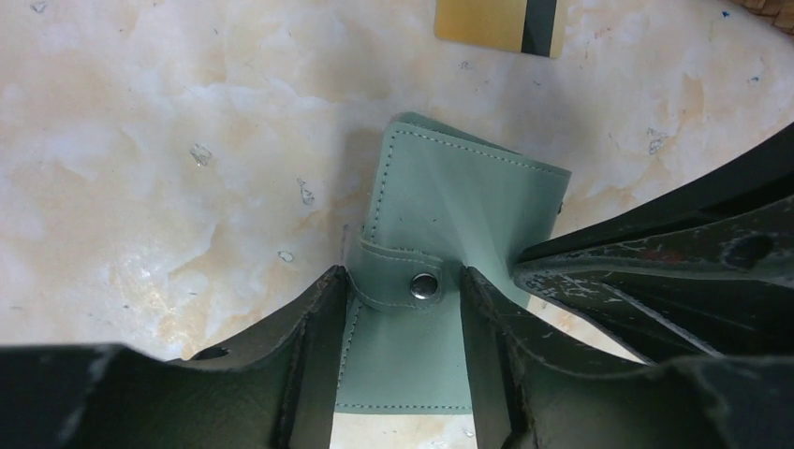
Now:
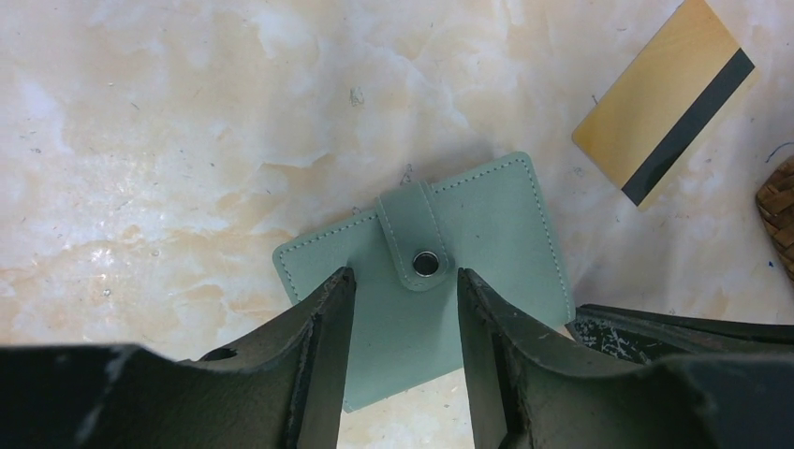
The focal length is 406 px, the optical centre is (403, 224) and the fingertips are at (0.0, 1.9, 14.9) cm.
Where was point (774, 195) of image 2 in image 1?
out of view
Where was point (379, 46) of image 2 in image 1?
[183, 91]
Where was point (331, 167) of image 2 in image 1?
[231, 234]
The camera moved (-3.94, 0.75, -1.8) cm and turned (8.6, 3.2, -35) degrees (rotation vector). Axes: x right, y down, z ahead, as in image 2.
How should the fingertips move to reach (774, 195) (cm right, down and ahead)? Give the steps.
Same point in image 1: out of view, so can't triangulate
Depth by eye ~ 19.3 cm
Right of the camera ~ 17.9 cm
Down from the camera ~ -1.4 cm
Offset = (right, down, depth) - fingertips = (17.9, -1.4, 19.3) - (0.0, 1.9, 14.9) = (17.9, -3.3, 4.4) cm
Is that point where the fingertips would close? no
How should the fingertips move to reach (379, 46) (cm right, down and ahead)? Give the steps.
Same point in image 1: (183, 91)
Lens distortion: small
With the camera's turn undone = (183, 91) rotated by (-8.6, -3.2, 35) degrees = (264, 46)
Parallax in x = 264 - 379 = -115 px
Pixels from centre = 264 - 403 = -139 px
Depth = (focal length * move right - pixels from centre * move ahead) / parallax = (406 * (-3.94) - (-139) * (-1.8)) / (-115) = (-1599.64 - 250.2) / (-115) = -1849.84 / (-115) = 16.1 cm
Right of the camera = (x - centre x) * depth / focal length = (379 - 403) * 16.1 / 406 = -1.0 cm
Down from the camera = (y - centre y) * depth / focal length = (46 - 224) * 16.1 / 406 = -7.1 cm
Offset = (right, down, depth) - fingertips = (-1.0, -7.1, 16.1) - (0.0, 1.9, 14.9) = (-1.0, -9.0, 1.2) cm
Is that point where the fingertips would close? no
